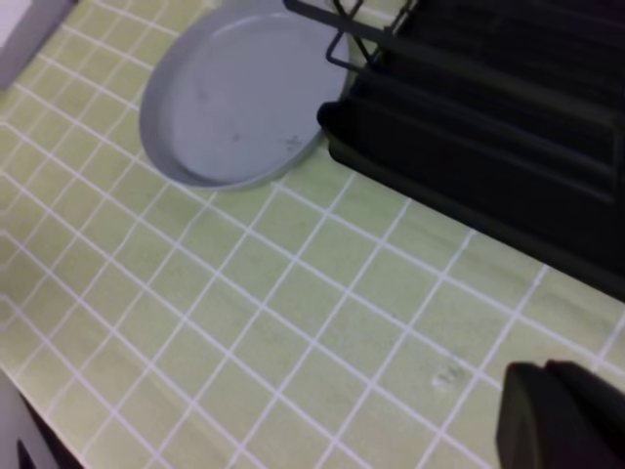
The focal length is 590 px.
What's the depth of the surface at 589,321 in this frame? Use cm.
Its depth is about 30.9 centimetres.
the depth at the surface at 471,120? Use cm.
It's about 36.8 centimetres away.
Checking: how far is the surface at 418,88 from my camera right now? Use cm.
It's about 39.2 centimetres away.
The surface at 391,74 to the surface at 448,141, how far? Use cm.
I get 6.8 centimetres.
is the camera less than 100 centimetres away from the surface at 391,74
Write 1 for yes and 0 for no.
1
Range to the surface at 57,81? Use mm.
Depth: 542 millimetres.
